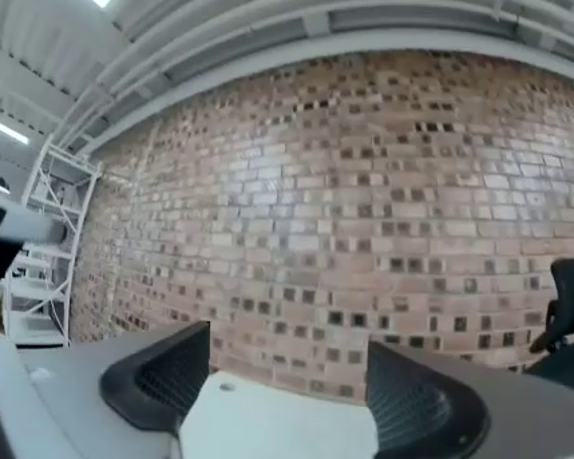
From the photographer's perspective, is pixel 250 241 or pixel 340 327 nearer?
pixel 340 327

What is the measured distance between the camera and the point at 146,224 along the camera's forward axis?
1.037 metres

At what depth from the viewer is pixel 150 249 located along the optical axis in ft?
3.184

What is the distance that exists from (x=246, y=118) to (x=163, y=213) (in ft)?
2.230

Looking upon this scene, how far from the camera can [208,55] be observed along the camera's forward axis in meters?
1.337

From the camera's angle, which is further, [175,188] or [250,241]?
[175,188]

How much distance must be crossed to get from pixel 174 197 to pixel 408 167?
1.108 metres

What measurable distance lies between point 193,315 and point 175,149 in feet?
3.217

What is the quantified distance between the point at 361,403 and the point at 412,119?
1.050 m

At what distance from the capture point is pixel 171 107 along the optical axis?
1317mm

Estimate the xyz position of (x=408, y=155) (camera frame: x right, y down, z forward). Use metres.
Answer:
(0.449, -0.272, 0.654)

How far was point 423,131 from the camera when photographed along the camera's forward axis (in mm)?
653

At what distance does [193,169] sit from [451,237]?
3.899ft

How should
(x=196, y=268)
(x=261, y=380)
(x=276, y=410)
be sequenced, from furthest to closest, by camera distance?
(x=196, y=268), (x=261, y=380), (x=276, y=410)

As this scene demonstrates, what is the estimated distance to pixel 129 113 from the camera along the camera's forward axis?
5.532 feet

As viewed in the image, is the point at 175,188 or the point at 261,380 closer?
the point at 261,380

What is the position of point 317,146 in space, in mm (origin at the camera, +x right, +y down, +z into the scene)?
(127, -342, 789)

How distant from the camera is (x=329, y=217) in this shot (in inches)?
27.50

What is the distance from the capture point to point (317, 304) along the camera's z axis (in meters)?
0.637

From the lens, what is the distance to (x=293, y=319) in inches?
25.55

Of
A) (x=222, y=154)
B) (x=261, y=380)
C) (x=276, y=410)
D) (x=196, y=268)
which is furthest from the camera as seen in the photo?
(x=222, y=154)

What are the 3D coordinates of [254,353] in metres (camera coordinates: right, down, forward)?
(-0.116, 0.450, 0.656)

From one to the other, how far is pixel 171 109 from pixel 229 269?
4.570 ft
